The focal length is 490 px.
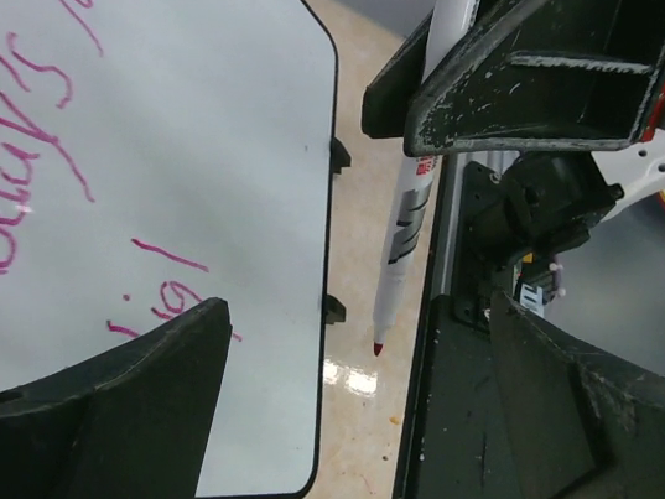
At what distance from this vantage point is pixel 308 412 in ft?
1.132

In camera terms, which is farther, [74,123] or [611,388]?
[74,123]

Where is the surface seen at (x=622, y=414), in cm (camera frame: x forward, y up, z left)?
(7.2, -2.5, -4.4)

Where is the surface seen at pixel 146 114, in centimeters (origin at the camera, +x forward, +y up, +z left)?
(27.3, 7.5, 10.4)

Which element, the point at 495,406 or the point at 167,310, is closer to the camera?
the point at 167,310

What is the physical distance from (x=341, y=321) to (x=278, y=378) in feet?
0.284

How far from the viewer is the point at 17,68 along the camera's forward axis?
0.218 m

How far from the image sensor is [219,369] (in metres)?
0.140

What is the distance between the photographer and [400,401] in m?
0.408

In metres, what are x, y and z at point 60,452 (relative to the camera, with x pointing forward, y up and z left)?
(0.067, -0.028, 0.037)

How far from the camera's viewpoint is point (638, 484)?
6.6 centimetres

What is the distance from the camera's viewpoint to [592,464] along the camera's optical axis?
0.079m

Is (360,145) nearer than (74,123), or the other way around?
(74,123)

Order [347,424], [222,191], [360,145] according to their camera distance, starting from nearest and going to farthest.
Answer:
[222,191], [347,424], [360,145]

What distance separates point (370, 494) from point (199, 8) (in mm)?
369

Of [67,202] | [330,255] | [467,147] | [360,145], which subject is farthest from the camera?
[360,145]

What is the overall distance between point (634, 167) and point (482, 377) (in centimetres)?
22.2

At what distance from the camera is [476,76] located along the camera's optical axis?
116 millimetres

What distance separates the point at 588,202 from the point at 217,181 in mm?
284

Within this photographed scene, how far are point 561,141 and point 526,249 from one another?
0.338 metres

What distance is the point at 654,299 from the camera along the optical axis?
602mm

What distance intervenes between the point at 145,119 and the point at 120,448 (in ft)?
0.741

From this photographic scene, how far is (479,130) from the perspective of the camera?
0.411 ft
